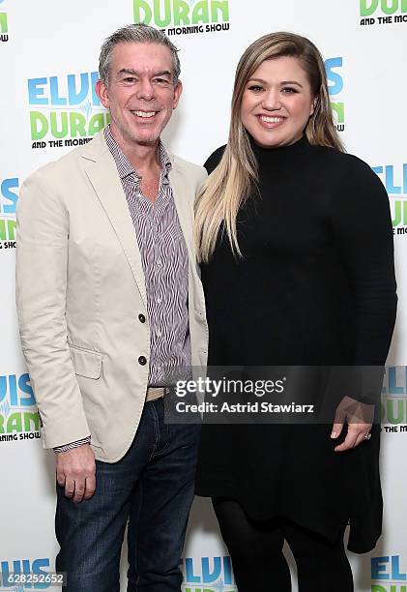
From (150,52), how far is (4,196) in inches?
31.6

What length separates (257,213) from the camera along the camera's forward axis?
163 cm

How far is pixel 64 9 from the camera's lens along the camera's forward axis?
2125 mm

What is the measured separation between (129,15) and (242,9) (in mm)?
338

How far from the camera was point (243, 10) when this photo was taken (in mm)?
2117

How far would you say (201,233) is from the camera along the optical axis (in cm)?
171

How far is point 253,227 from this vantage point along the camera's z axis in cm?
162

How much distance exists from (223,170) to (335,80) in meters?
0.63

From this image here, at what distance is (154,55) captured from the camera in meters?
1.63

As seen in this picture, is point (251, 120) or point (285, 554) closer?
point (251, 120)

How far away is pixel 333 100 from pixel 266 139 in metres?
0.63

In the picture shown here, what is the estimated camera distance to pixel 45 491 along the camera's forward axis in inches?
93.0

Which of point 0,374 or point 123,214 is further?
point 0,374

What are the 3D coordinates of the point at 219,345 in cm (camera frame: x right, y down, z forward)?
(4, 12, 169)

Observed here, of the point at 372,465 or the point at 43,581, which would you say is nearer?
the point at 372,465

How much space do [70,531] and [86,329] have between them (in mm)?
479

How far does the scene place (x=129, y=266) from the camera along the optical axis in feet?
5.21

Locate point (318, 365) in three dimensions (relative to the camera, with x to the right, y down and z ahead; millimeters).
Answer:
(264, 158, 1631)

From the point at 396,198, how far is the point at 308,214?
0.74 m

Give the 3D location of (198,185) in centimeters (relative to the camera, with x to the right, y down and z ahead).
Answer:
(-1, -29, 184)

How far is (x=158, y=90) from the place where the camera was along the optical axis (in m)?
1.65
